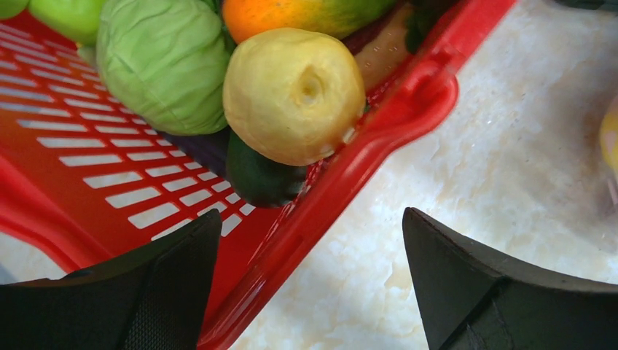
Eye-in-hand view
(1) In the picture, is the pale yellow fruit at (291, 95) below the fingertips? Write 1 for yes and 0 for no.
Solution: 0
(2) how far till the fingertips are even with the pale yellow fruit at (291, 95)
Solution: 29 mm
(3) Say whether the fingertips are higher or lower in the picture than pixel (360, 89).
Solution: lower
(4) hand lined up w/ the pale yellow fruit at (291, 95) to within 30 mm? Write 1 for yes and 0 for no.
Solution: 0
